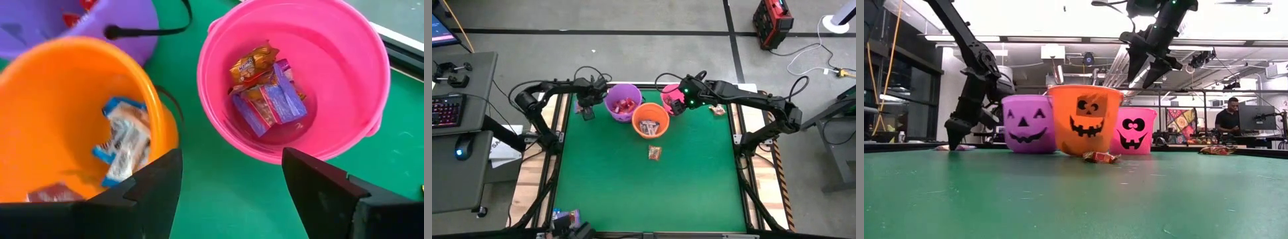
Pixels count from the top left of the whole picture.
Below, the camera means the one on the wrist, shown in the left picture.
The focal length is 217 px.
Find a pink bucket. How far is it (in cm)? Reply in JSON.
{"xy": [298, 73], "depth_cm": 26.7}
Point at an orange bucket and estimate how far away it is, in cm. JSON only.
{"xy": [66, 113], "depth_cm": 24.4}
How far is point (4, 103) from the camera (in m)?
0.20
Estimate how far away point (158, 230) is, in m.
0.07
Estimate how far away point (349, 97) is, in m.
0.20
